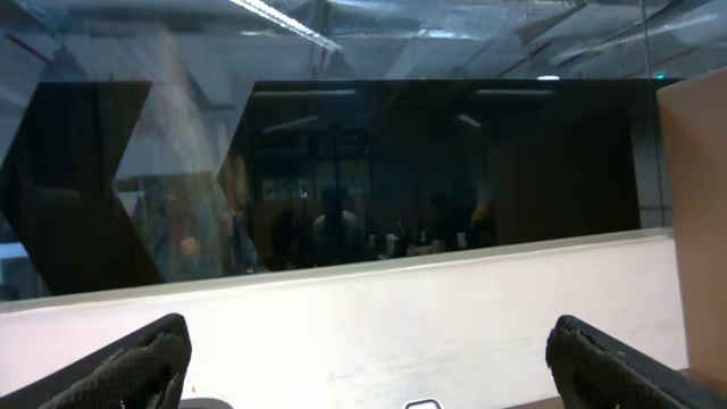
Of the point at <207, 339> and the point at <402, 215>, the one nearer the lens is the point at <207, 339>.
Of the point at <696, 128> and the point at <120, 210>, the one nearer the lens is the point at <120, 210>.
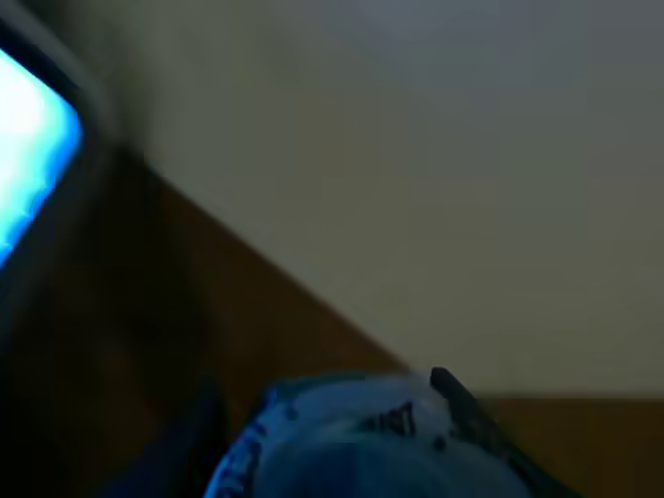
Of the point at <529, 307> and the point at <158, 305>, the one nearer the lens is the point at <158, 305>.
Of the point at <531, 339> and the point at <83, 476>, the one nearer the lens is the point at <83, 476>.
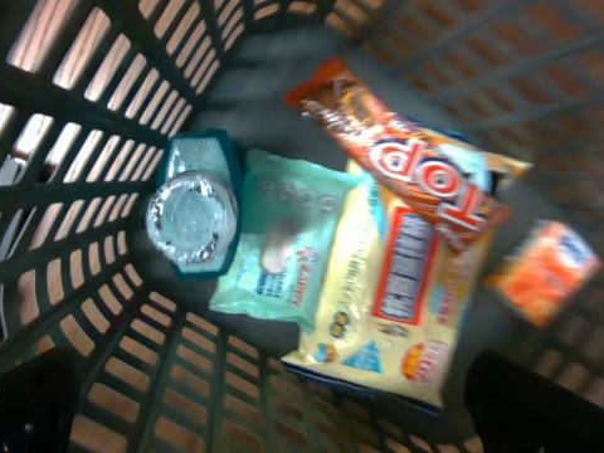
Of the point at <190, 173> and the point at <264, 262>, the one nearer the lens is the point at <190, 173>.
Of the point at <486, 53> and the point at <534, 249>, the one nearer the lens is the point at <486, 53>.
